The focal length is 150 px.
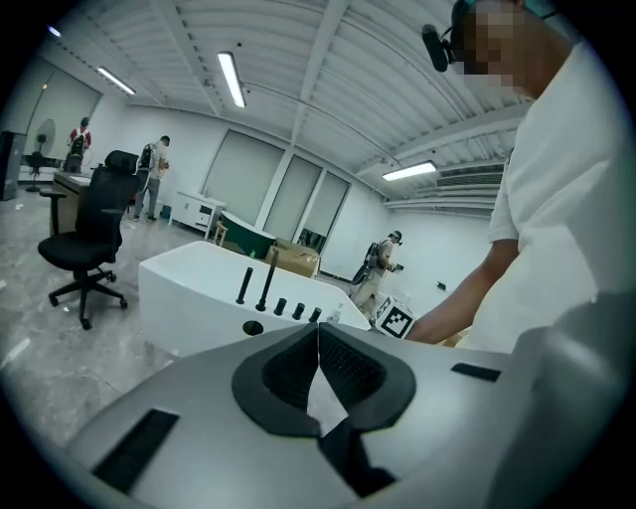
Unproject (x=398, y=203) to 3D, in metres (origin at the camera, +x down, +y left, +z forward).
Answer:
(-1.277, -2.106, 3.510)

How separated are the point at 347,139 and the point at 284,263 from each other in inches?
104.69

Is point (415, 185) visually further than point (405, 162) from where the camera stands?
Yes

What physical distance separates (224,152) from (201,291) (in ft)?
12.66

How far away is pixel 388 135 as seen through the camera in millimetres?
1936

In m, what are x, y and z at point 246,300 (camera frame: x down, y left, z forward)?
(0.245, 0.357, 0.705)

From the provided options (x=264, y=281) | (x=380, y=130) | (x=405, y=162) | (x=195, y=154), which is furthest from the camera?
(x=195, y=154)

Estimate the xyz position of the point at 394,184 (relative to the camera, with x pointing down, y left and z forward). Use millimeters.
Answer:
(-1718, -1923, 3356)

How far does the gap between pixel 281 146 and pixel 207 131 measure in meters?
1.96

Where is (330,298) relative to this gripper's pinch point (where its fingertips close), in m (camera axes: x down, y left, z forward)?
(0.326, -0.099, 1.093)

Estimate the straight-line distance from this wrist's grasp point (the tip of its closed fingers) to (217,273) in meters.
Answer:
0.93

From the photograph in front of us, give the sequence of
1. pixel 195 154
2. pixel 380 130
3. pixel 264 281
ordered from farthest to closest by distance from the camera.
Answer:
pixel 195 154 → pixel 380 130 → pixel 264 281

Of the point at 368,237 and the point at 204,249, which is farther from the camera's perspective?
the point at 368,237

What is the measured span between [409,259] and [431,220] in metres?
1.05

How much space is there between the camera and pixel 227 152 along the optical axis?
290.8 cm

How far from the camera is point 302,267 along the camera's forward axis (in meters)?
2.34

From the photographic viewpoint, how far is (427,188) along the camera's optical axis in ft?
8.91

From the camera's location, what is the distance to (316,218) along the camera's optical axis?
390.2 centimetres

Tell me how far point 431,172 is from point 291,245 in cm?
309.2

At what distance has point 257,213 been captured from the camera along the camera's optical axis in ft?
11.33

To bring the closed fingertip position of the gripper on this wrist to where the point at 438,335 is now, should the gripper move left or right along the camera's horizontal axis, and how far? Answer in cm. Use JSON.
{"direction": "right", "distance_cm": 24.4}

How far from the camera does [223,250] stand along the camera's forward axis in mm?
1195

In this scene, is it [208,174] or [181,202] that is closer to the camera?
[181,202]

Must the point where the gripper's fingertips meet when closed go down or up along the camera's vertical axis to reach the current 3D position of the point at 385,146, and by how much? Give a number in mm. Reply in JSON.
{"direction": "up", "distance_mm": 1950}

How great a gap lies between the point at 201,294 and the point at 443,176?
3633 mm

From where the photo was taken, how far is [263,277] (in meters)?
1.06

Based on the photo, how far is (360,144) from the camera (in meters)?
2.54
